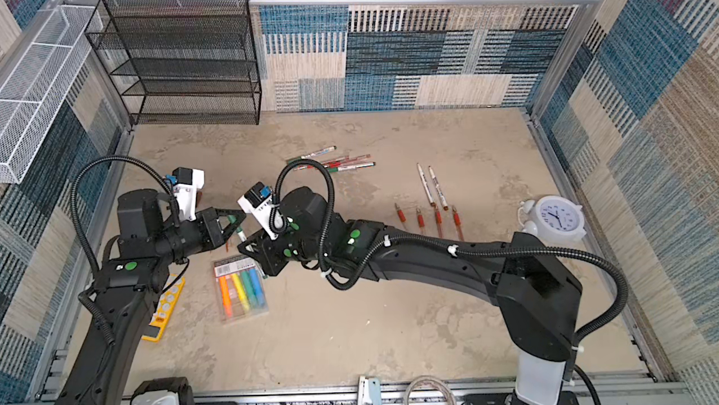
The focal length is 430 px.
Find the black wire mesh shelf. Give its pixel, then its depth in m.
(171, 60), 1.113 m
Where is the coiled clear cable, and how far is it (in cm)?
(434, 379), 77.9 cm
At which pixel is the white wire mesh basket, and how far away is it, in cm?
(3, 144), 71.9 cm
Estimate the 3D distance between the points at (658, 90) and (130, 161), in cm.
96.8
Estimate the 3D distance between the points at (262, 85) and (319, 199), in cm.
61.5
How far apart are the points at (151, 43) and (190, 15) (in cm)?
13.6
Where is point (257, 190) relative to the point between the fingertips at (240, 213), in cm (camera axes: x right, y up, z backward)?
4.4, 4.9, 9.0
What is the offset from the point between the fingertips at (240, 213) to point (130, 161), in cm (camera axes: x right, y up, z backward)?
-15.3, 9.8, 11.5
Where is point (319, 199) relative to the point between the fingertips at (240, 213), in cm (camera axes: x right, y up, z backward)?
14.5, 4.2, 16.2
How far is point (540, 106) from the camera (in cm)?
122.5
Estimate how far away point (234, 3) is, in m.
0.940
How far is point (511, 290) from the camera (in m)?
0.458
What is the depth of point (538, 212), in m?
0.975
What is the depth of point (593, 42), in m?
1.007
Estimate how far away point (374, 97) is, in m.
1.235
